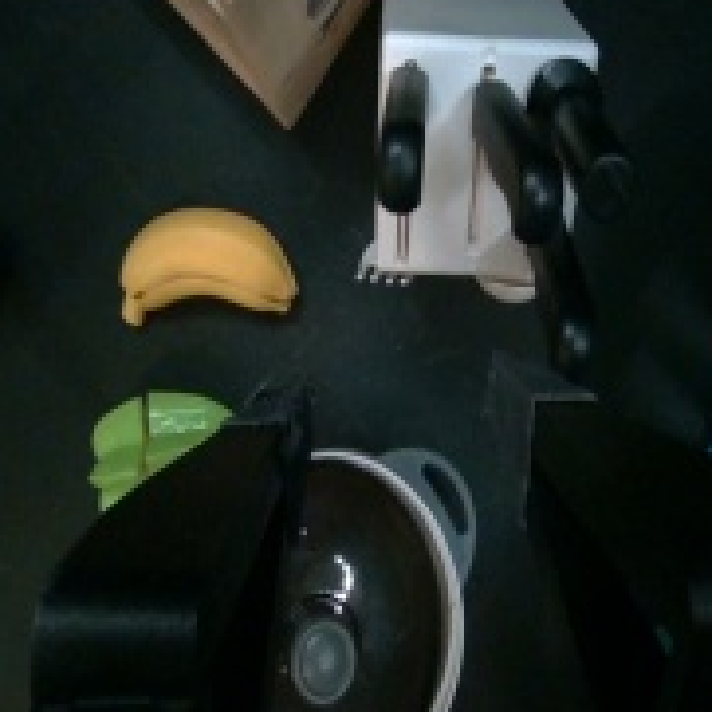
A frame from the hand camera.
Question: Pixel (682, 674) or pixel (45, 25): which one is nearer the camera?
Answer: pixel (682, 674)

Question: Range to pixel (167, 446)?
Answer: 294 millimeters

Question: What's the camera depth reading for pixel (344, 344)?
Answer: 320 millimeters

